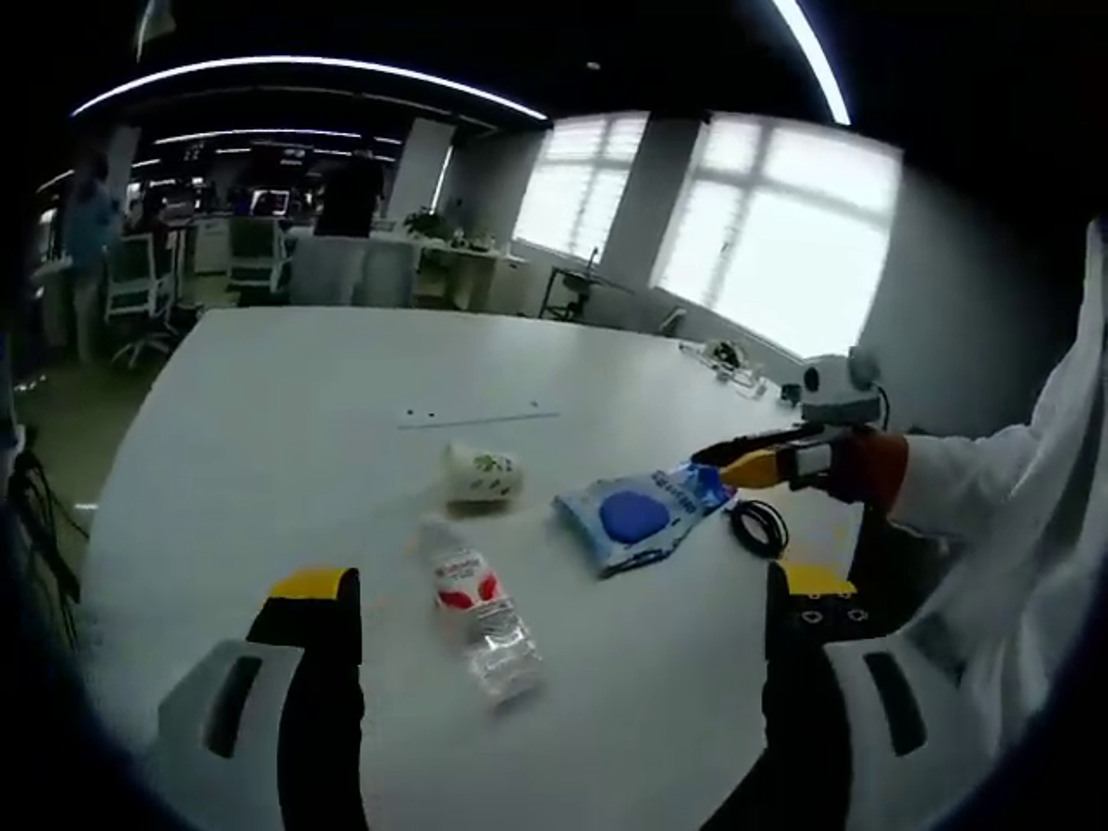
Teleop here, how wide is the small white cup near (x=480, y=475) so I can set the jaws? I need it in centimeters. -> 5.8 cm
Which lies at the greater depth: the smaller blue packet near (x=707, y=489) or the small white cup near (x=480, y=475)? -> the smaller blue packet
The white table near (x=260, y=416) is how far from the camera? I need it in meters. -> 0.377 m
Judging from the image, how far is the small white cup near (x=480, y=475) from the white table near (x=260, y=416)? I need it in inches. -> 13.4 in
